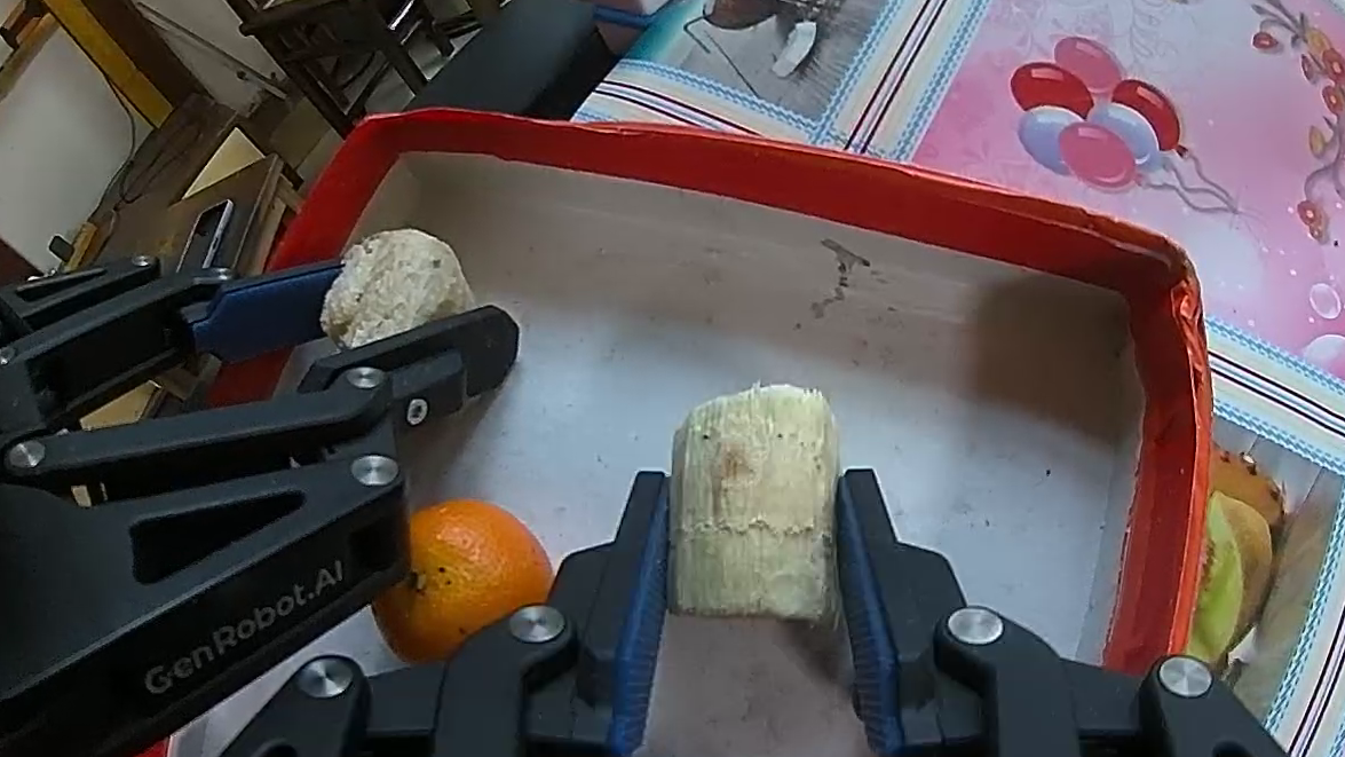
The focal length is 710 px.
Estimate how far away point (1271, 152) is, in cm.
14.5
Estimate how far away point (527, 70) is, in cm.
21.9
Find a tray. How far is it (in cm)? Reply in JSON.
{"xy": [1002, 351], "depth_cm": 13.8}
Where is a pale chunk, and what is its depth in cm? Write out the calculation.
Position in the image: (760, 454)
Edge pixels: (752, 615), (756, 387)
Apparent span = sqrt((756 - 752)**2 + (615 - 387)**2) = 228 px
Physical span ~ 3.6 cm
Depth = focal length * physical span / apparent span = 710 * 3.6 / 228 = 11.2 cm
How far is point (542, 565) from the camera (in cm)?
12.0
